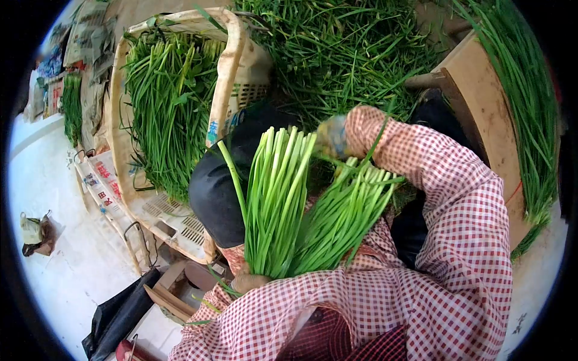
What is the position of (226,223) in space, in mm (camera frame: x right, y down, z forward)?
(-96, 70, 259)

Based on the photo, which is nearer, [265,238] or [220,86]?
[265,238]

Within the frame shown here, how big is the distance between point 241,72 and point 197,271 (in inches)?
32.00

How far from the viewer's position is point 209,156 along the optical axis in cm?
27.3

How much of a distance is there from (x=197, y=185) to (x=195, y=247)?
0.424 metres

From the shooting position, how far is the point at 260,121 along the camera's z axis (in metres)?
0.450

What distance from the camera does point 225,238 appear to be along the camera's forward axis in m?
0.273

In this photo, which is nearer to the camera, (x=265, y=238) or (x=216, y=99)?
(x=265, y=238)

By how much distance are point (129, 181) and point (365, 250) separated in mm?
817

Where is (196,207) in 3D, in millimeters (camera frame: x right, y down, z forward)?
(-142, 47, 249)

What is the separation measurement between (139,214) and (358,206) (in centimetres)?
78.9

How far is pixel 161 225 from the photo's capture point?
912 mm

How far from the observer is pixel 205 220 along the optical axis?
0.258 m

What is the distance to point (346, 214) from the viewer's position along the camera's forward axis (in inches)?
10.06

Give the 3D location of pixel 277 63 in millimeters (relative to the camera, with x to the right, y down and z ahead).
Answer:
(-40, -351, 498)

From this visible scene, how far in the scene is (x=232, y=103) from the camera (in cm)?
35.4

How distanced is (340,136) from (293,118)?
26.5cm

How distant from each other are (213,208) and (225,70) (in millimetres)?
220

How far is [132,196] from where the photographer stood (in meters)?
0.547

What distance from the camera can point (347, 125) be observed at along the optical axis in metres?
0.271
